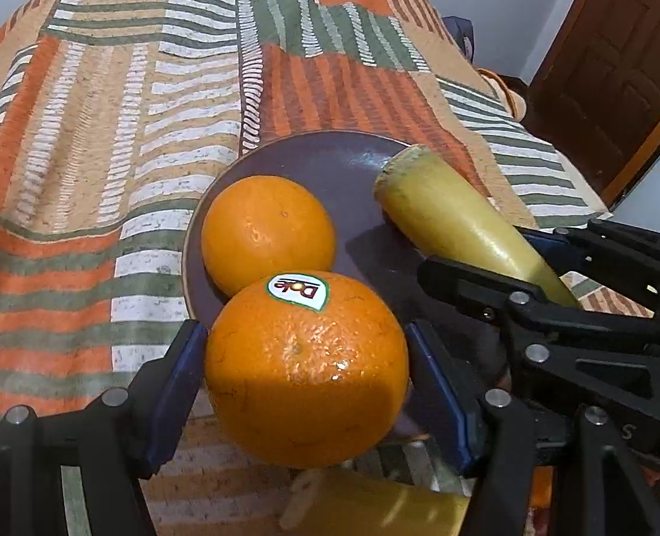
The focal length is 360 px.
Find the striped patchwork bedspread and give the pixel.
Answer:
(71,146)

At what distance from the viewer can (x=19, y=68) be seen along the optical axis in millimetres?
168

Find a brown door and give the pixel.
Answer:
[654,11]

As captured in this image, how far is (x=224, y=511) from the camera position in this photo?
126 mm

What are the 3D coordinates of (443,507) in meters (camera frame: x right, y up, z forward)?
(0.048, -0.100, 0.120)

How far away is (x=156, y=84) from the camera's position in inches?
9.65

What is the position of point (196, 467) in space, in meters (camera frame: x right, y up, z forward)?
(-0.057, -0.090, 0.134)

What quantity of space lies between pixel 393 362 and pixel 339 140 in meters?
0.174

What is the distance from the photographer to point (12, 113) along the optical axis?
0.155 m

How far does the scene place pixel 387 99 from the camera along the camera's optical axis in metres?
0.305

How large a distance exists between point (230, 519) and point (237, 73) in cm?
29.9

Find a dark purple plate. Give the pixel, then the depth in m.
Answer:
[324,159], 0.227 m

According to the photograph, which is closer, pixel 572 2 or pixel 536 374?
pixel 536 374

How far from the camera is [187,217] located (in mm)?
184

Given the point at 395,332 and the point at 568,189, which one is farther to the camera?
the point at 568,189

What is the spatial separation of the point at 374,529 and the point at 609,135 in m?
2.093

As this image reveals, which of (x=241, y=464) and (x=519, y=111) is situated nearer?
(x=241, y=464)

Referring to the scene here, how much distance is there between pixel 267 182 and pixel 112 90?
0.625 ft

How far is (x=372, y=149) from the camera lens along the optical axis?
23.6cm

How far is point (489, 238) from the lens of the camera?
0.454 feet
